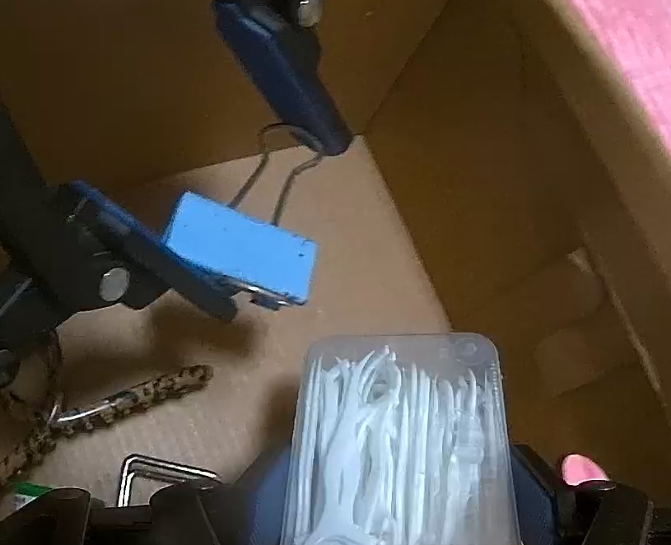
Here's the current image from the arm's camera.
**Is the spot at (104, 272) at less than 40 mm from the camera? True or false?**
false

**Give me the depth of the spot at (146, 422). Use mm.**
approx. 172 mm

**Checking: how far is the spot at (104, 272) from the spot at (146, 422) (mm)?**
approx. 86 mm

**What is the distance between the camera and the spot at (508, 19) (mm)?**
approx. 163 mm

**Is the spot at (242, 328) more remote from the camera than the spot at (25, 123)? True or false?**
true

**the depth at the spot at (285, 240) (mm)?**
approx. 149 mm

